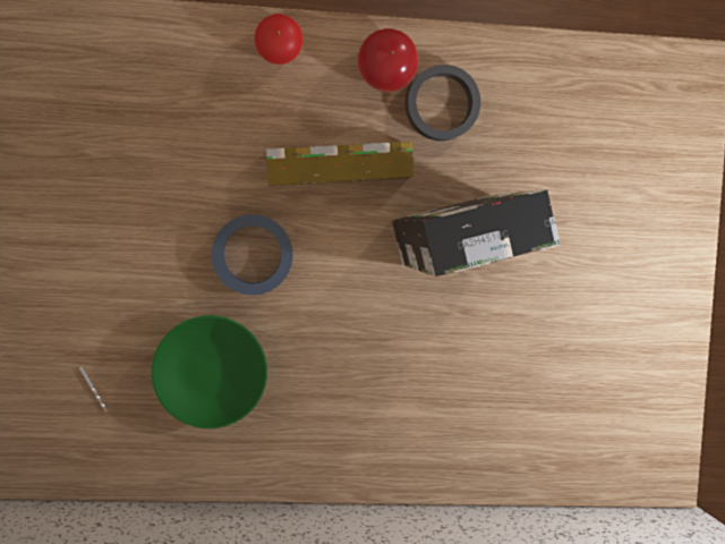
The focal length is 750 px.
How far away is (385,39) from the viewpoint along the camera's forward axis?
93.7 cm

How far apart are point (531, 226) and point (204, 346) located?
1.508 feet

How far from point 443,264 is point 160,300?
0.402m

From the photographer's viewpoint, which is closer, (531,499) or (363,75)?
(363,75)

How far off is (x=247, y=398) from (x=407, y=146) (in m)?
0.394

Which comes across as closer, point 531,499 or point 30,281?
point 30,281

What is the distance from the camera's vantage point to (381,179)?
3.304 ft

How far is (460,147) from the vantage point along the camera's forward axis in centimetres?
102.7

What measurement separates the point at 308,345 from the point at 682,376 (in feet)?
1.767

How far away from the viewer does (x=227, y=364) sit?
3.303 ft

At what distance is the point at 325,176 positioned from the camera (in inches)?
38.24

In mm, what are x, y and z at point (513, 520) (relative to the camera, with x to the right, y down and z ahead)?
(206, 339, 1028)

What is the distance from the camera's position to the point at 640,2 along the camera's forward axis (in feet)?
6.484

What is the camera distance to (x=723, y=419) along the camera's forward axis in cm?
208.5

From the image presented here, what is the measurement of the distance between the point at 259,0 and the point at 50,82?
1.012m

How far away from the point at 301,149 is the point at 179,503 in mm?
509

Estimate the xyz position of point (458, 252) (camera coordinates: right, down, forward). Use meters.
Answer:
(0.104, -0.022, 0.818)

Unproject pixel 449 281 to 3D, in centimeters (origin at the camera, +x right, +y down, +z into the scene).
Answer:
(11.9, 1.3, 103.8)

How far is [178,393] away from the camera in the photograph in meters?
0.993

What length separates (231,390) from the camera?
1010mm
